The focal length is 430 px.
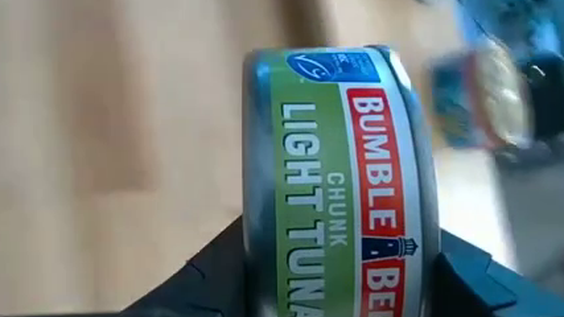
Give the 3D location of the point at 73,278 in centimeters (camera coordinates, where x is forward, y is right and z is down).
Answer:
(17.9, -8.6, 4.9)

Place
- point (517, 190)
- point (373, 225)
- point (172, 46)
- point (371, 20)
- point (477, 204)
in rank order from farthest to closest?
1. point (517, 190)
2. point (477, 204)
3. point (371, 20)
4. point (172, 46)
5. point (373, 225)

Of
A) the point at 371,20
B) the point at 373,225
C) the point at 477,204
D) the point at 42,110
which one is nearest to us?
the point at 373,225

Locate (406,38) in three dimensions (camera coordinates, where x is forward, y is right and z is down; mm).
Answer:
(327, 95, -91)

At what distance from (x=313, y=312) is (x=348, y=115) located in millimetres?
35

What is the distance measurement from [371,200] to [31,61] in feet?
0.557

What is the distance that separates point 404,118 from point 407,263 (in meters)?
0.027

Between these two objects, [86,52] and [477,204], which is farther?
[477,204]

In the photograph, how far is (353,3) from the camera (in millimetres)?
285

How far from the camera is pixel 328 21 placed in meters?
0.263

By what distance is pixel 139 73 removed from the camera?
0.216 metres

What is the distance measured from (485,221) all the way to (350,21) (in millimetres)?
209

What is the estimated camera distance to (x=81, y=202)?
186 mm

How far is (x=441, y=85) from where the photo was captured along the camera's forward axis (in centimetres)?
32.3

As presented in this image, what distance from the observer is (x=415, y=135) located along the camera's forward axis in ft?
0.264

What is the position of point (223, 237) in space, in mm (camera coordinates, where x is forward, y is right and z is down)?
(87, -12, 16)

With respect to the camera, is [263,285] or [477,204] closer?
[263,285]

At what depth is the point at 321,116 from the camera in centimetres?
7.9

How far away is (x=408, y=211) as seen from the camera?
75 millimetres

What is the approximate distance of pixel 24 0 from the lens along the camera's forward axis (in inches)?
7.26

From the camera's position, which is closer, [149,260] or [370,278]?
[370,278]

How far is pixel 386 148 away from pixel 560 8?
264.6cm
